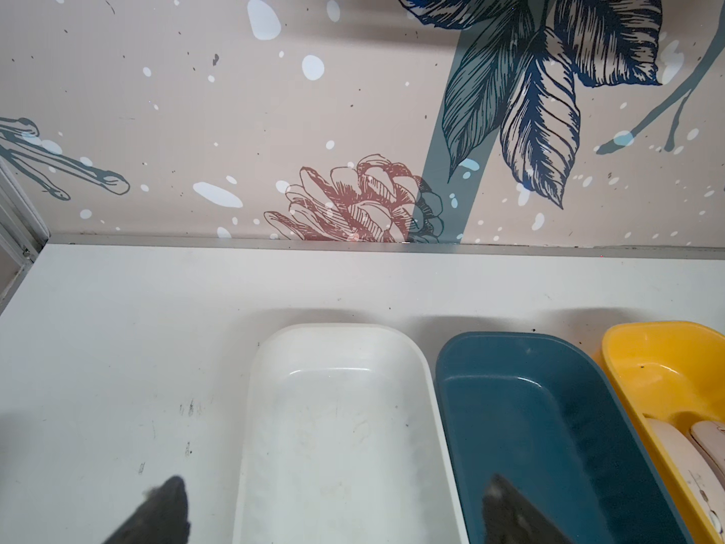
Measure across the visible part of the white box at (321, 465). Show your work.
Real size ≈ 16.0 cm
Edge pixels: (240, 465), (449, 465)
Size in the image = 449 - 240 = 209 px
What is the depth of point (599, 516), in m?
0.307
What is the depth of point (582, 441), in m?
0.337
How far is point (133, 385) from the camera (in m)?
0.353
